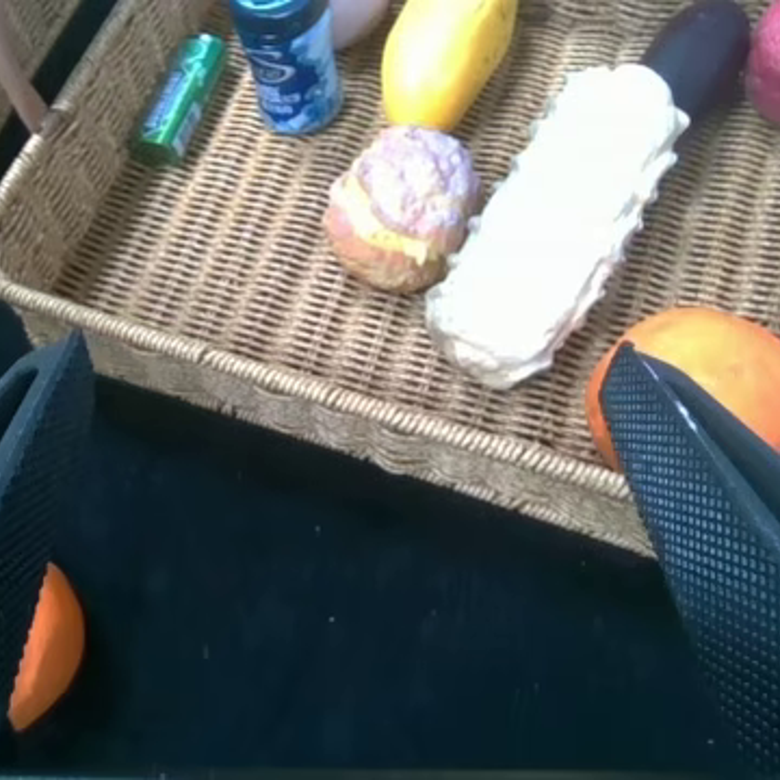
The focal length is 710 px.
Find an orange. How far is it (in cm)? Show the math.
Pixel: (50, 661)
Opposite edges: (33, 722), (71, 589)
Size in pixels = √((71 − 33)² + (722 − 589)²) = 138 px
Physical size ≈ 5.3 cm
Depth = focal length × physical size ÷ size in pixels = 710 × 5.3 ÷ 138 = 27.3 cm
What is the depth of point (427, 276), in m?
0.333
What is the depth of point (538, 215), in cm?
29.5
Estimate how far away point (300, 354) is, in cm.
35.3
